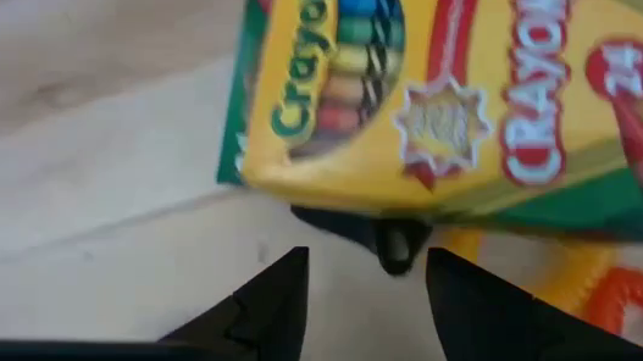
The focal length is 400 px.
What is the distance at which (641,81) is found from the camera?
0.085m

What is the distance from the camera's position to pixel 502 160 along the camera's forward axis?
8.8 centimetres

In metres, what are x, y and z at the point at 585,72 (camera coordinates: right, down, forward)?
(0.059, -0.024, 0.087)

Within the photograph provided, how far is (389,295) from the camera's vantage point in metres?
0.131

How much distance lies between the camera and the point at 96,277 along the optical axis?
0.146 m

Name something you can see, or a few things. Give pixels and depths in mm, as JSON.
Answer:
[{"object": "crayon box", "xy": [465, 95], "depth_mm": 91}, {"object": "small black clip", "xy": [389, 239], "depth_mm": 118}]

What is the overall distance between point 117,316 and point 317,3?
12.9 cm

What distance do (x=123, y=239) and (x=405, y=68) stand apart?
0.377 ft

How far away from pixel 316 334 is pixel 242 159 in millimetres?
72

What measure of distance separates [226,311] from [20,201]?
0.128 meters

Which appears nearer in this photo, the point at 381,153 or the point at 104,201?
the point at 381,153

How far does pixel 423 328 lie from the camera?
12.9 cm

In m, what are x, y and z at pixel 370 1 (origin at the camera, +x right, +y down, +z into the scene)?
(0.012, -0.044, 0.098)

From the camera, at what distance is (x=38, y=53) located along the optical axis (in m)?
0.147

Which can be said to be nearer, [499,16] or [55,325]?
[499,16]

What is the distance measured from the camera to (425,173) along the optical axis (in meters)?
0.090

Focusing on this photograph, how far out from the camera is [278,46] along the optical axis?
0.099m
